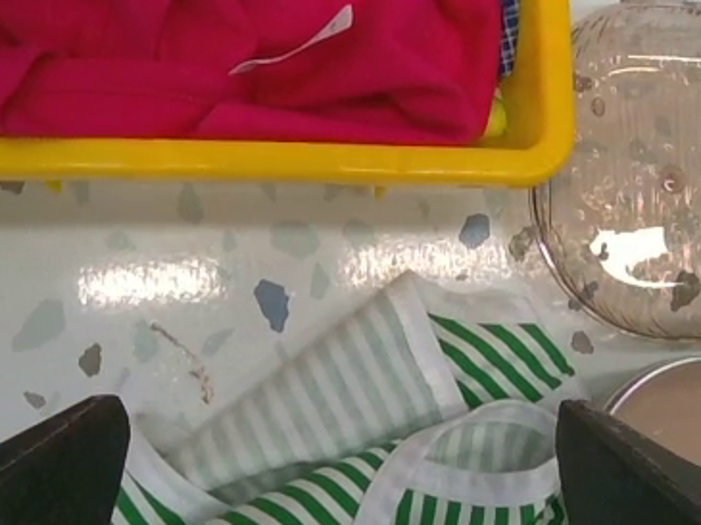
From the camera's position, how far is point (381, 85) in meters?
0.26

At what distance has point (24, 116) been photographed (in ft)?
0.78

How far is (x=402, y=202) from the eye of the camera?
313mm

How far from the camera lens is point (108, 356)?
296 millimetres

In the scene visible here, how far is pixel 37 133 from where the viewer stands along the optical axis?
238mm

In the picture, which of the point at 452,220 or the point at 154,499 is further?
the point at 452,220

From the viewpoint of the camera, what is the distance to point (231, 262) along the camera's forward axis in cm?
30.5

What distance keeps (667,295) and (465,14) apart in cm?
14.7

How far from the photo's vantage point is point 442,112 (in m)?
0.26

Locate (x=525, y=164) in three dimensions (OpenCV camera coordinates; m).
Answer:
(0.060, -0.033, 0.255)

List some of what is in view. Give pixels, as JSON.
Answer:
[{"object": "clear tan rounded-square plate", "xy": [694, 164]}]

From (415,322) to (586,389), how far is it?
76mm

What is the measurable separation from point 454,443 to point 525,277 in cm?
7.6

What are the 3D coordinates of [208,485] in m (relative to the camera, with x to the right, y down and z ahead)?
(-0.052, 0.081, 0.272)

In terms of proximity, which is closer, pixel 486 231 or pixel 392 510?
pixel 392 510

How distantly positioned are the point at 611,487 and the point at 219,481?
0.19m

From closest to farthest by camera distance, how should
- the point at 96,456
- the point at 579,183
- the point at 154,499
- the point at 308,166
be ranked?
1. the point at 96,456
2. the point at 308,166
3. the point at 154,499
4. the point at 579,183

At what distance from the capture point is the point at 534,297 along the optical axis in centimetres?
31.3
